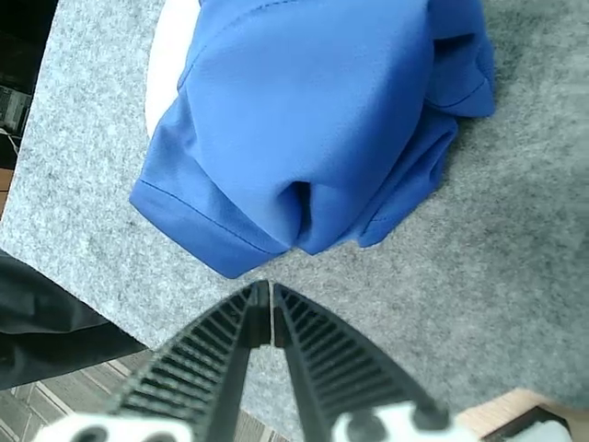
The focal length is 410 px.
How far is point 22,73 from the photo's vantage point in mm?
1224

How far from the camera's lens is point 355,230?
21.9 cm

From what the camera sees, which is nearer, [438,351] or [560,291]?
[560,291]

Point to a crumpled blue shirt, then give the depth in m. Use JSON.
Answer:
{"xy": [313, 121], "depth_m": 0.139}

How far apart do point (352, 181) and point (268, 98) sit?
0.141ft

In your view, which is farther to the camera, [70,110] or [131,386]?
[70,110]

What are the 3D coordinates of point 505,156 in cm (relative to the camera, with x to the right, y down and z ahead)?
(10.6, -3.3, 20.8)

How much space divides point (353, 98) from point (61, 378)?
61.03 inches

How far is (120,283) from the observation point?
31.7 cm

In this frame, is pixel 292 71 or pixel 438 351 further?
pixel 438 351

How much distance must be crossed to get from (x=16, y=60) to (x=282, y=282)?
1.276 metres

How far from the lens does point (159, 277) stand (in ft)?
0.987

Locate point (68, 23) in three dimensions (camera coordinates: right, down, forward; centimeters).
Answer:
(-19.3, -17.1, 35.9)

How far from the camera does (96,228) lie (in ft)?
1.090

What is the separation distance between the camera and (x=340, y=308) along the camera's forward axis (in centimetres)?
24.2

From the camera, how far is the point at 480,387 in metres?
0.207

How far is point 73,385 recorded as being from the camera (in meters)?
1.331

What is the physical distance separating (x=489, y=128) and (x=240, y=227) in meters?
0.136

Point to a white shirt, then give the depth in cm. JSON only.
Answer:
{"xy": [170, 64], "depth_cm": 20.7}
